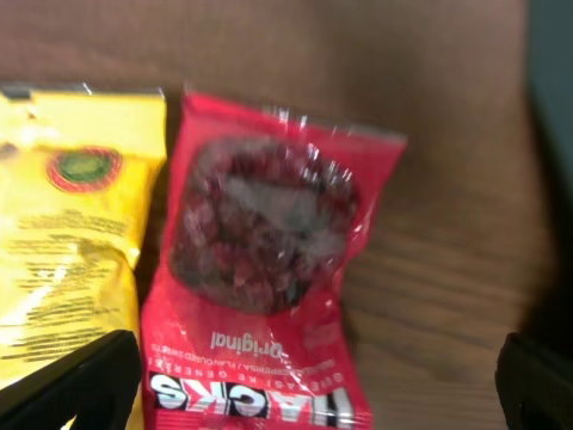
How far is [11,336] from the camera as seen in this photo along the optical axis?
15.4cm

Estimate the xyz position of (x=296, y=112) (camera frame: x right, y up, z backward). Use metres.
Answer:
(0.006, 0.057, -0.216)

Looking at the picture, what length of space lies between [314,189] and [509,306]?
0.436 ft

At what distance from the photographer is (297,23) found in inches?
8.85

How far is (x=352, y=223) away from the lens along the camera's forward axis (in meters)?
0.177

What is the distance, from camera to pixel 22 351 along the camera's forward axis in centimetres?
15.3

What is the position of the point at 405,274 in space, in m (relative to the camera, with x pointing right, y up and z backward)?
(0.065, -0.032, -0.206)

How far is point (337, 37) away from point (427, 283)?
0.151 m

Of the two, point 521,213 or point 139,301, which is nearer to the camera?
point 139,301

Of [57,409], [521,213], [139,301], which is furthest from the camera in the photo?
[521,213]

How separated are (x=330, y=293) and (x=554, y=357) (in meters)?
0.108

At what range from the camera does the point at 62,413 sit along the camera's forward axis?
73 millimetres

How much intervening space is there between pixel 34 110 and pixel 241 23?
11.5cm

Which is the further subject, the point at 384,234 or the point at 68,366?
the point at 384,234

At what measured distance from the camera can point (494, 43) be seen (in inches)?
9.20

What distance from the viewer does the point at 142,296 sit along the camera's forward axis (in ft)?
0.633

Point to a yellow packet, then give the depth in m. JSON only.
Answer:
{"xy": [28, 227], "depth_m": 0.161}

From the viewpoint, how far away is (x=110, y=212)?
16.7cm
